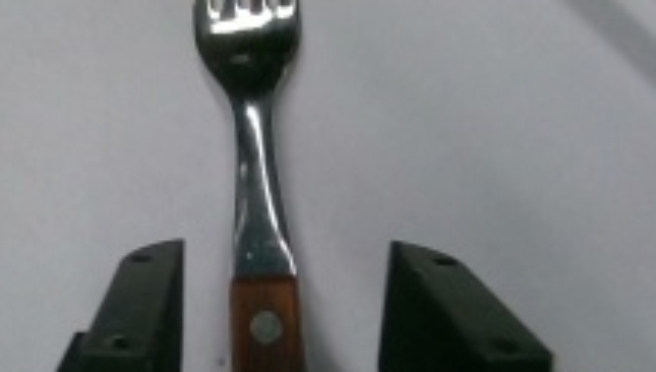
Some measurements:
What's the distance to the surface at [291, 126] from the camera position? Roughly 145 mm from the viewpoint.
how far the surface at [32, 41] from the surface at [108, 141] The distance is about 33 mm.
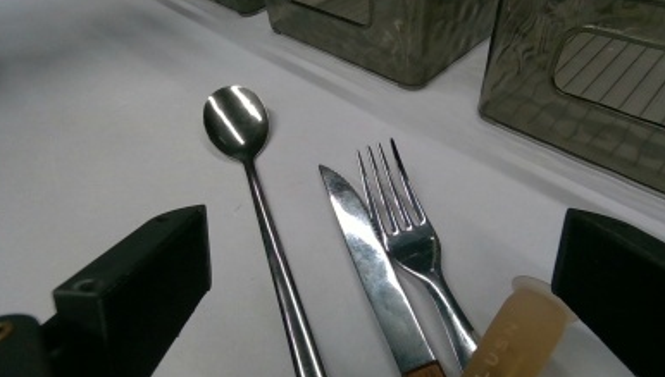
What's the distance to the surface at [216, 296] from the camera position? Roughly 153 mm from the viewpoint.
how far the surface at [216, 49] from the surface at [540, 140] The distance is about 242 mm.
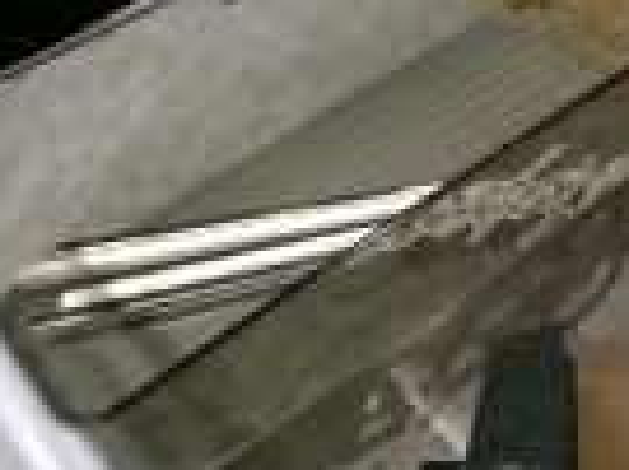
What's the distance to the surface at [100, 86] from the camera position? Roughly 378 mm from the viewpoint.
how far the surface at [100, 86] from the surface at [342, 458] The distance is about 185 mm.
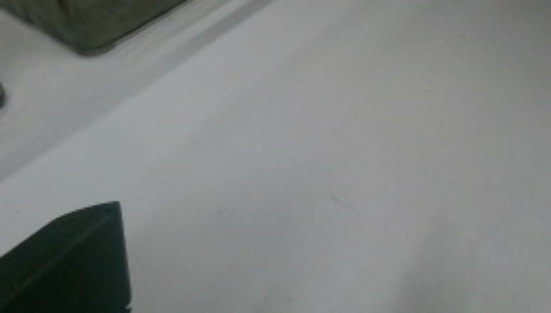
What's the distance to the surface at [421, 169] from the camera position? Roughly 173 mm from the viewpoint.
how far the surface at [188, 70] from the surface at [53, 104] The distance is about 57 mm.
